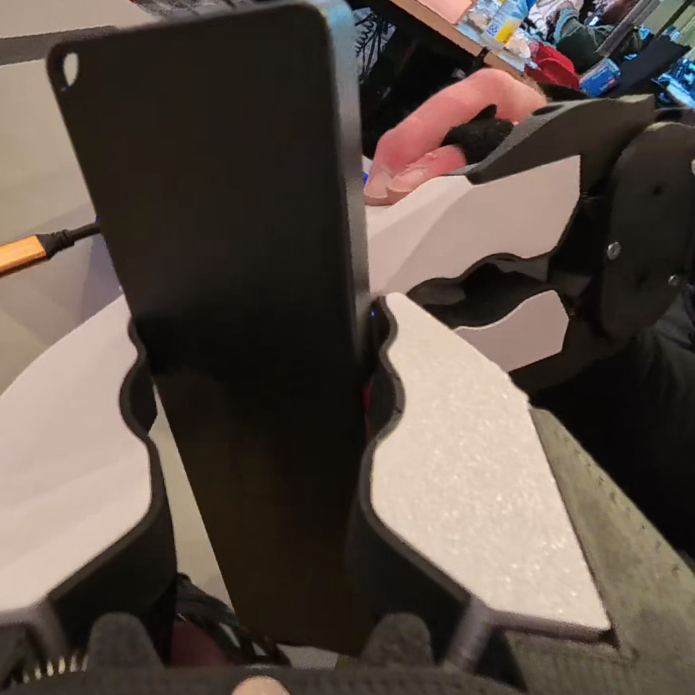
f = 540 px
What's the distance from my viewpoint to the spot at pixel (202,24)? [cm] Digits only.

7.4

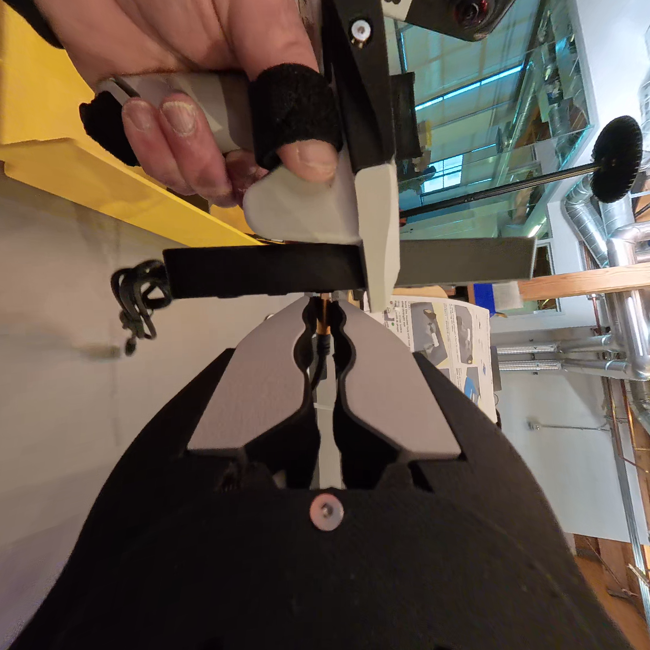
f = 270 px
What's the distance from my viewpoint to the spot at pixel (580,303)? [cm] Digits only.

333.9

